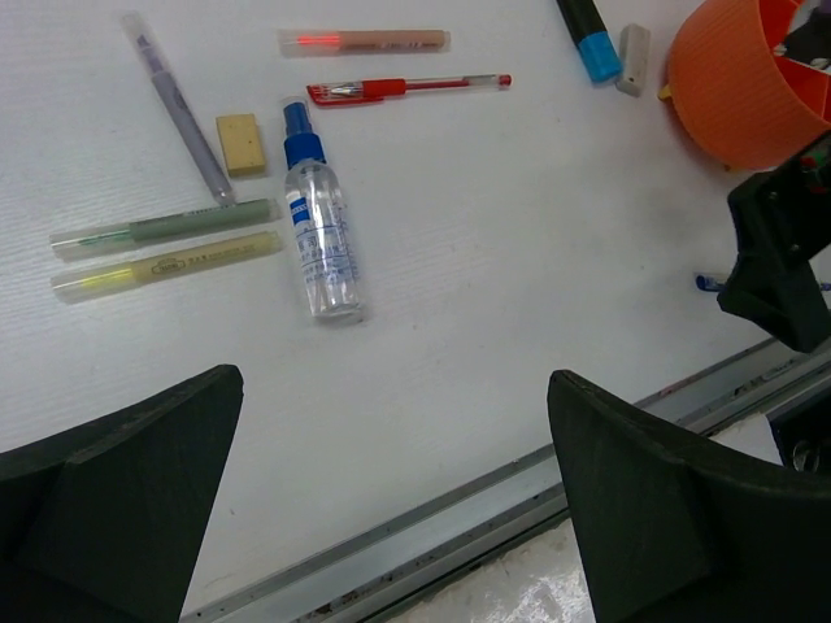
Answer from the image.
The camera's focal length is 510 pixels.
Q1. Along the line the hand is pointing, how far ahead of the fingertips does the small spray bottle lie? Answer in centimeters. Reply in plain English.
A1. Approximately 15.7 cm.

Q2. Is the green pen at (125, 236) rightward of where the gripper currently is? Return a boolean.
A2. False

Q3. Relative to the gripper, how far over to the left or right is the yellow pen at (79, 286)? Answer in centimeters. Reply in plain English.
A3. Something like 16.7 cm left.

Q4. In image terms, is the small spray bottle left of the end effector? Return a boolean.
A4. True

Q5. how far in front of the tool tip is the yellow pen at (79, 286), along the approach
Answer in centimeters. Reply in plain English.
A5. Still 9.6 cm.

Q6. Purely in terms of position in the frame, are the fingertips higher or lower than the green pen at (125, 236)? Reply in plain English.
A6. In the frame, the fingertips appear lower than the green pen at (125, 236).

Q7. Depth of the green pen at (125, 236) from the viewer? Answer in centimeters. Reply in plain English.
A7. That's 27.2 cm.

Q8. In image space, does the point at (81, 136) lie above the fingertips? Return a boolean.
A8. True.

